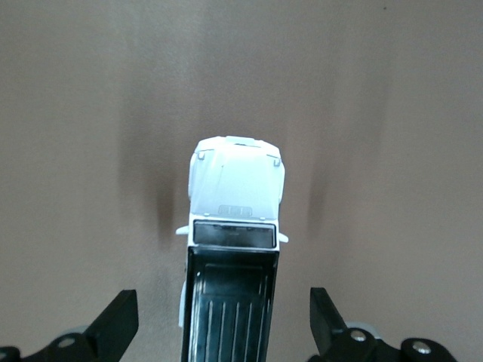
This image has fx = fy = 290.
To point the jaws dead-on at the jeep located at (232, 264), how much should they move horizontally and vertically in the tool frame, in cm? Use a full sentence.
In the plane perpendicular to the gripper's axis, the tool must move to align with the jeep located at (232, 264) by 0.6 cm right and 3.1 cm up.

